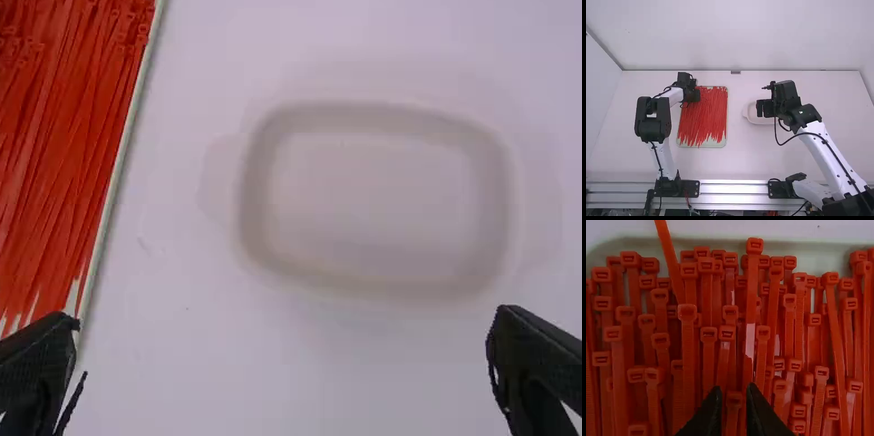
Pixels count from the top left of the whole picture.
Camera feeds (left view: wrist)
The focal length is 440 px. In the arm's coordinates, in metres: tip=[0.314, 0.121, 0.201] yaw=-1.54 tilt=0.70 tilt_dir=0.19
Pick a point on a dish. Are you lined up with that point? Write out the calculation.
Dish: pixel (373, 196)
Spot straight below the gripper: (327, 295)
Gap right in the picture: about 0.037 m
Gap up in the picture: about 0.072 m
Picture right, in the arm's axes = (cos(yaw), sin(yaw)) = (cos(-1.54), sin(-1.54)) = (0.031, -1.000)
Picture up, in the arm's axes = (-sin(yaw), cos(yaw)) = (1.000, 0.031)
Move = gap right * picture right + gap up * picture up = 0.037 * (0.031, -1.000) + 0.072 * (1.000, 0.031) = (0.073, -0.035) m
New position = tip + move = (0.314, 0.121) + (0.073, -0.035) = (0.387, 0.086) m
Length of the move = sqrt(0.073^2 + (-0.035)^2) = 0.081 m
Lined up (within 0.02 m)? 0.081 >= 0.02, so no
